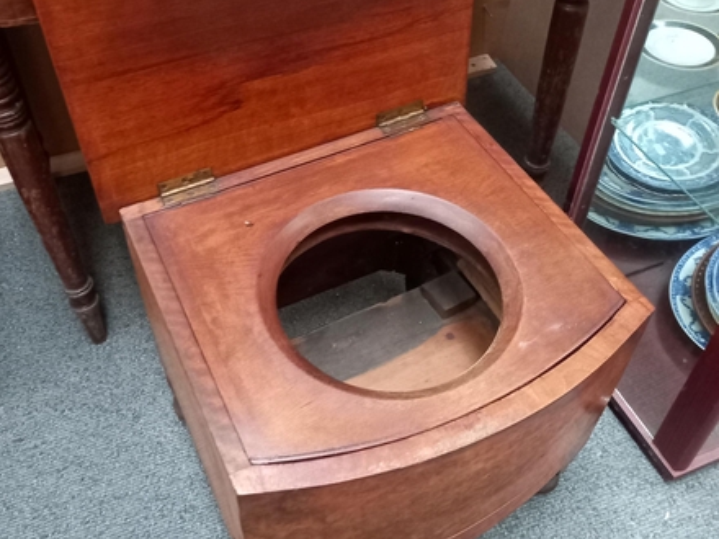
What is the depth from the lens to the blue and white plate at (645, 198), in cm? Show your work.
Opposite edges: (597, 181), (717, 211)
Actual span across the view ≈ 17.1 cm
Span in the image = √((717 - 597)² + (211 - 181)²) = 124 px
Focal length ≈ 780 px
Depth = focal length · actual span / span in the image = 780 · 17.1 / 124 = 107.6 cm
